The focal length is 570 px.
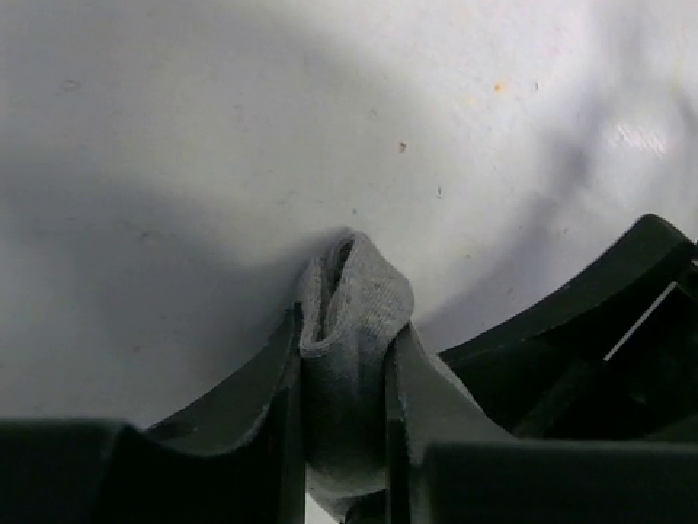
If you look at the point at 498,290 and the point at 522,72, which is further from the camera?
the point at 498,290

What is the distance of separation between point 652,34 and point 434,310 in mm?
152

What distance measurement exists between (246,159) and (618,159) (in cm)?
19.8

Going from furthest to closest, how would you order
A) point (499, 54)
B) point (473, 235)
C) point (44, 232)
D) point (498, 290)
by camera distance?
point (498, 290), point (473, 235), point (499, 54), point (44, 232)

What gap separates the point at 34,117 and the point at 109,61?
0.053 ft

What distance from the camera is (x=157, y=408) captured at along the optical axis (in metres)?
0.14

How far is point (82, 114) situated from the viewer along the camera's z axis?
10.5cm

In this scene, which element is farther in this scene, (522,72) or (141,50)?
(522,72)

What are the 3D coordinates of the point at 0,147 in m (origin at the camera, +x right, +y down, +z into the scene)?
(-0.059, -0.019, 0.099)

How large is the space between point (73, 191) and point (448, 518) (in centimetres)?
9.9

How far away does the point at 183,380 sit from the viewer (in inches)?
5.68

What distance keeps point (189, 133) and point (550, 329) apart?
11.8cm

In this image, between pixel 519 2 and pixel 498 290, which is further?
pixel 498 290

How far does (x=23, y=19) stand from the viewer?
0.306 feet

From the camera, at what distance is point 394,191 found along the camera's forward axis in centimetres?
16.7

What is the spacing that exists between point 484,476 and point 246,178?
11.0 cm

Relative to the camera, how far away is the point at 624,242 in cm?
17.5

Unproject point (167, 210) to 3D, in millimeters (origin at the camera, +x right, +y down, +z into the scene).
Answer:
(-38, -11, 123)

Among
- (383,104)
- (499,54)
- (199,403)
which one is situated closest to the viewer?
(199,403)

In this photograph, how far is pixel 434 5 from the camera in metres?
0.15

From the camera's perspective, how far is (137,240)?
122 mm

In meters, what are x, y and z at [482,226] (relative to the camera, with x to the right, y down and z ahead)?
(0.048, -0.013, 0.204)

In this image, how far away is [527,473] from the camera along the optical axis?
0.03 metres
